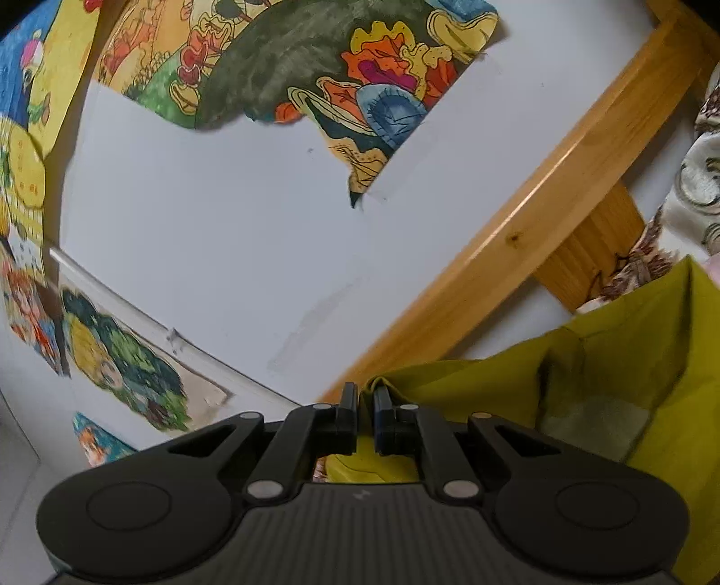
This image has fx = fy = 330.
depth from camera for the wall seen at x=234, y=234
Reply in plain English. 31.9 cm from the camera.
